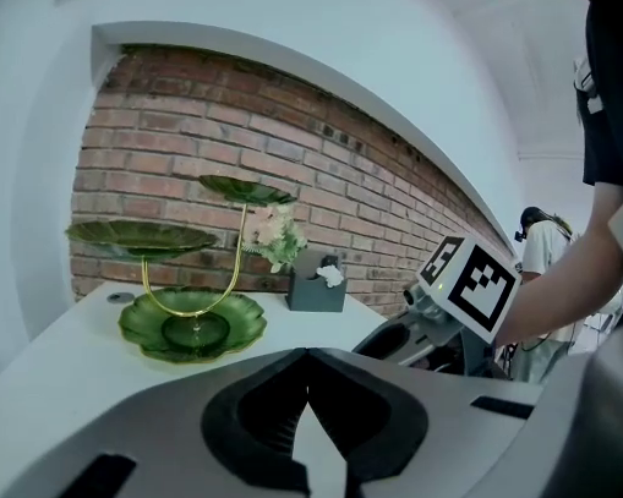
camera to the point at 402,349 distance pls
Answer: In this image, the depth of the point at 402,349 is roughly 143 mm.
camera to the point at 365,269 distance pls
Answer: In this image, the depth of the point at 365,269 is roughly 745 mm.
camera to the point at 263,269 distance pls
Answer: In this image, the depth of the point at 263,269 is roughly 550 mm.
